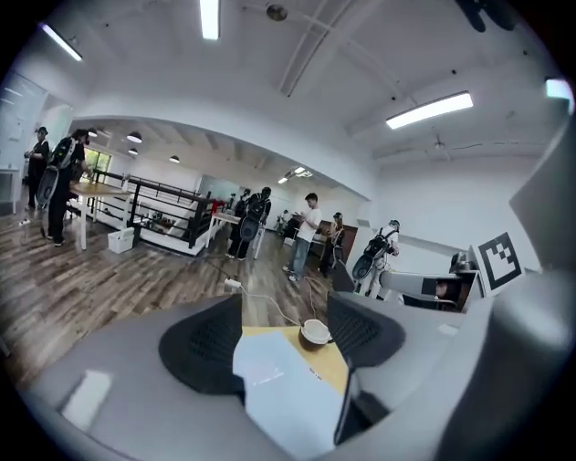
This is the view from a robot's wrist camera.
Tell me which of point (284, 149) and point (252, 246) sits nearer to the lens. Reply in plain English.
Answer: Point (284, 149) is in front.
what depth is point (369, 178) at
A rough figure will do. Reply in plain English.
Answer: I'd say 3.1 m.
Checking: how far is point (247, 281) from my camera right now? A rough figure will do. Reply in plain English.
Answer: 2.1 m.
